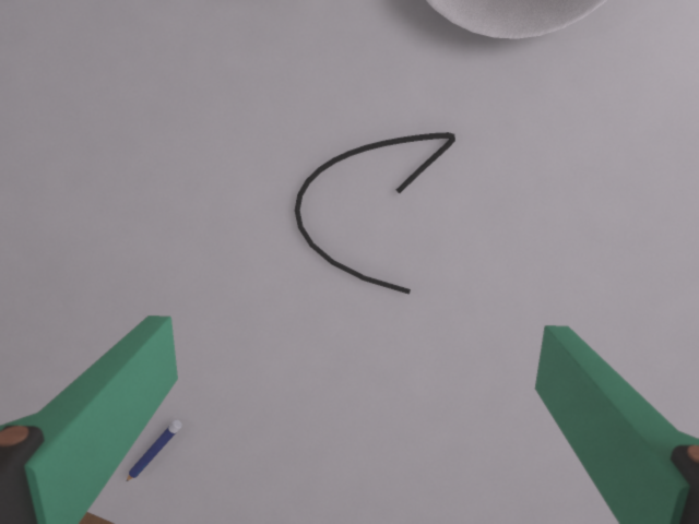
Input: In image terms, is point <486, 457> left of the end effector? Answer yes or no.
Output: no
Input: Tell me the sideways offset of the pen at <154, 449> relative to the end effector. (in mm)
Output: Something like 184 mm left.
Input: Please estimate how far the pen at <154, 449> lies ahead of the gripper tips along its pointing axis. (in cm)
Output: The pen at <154, 449>: 23.5 cm.
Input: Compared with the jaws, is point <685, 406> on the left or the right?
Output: For point <685, 406>, it's right.
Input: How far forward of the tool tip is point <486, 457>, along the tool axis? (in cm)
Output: Looks like 23.3 cm.
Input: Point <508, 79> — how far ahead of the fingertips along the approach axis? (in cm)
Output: 23.3 cm from the fingertips.
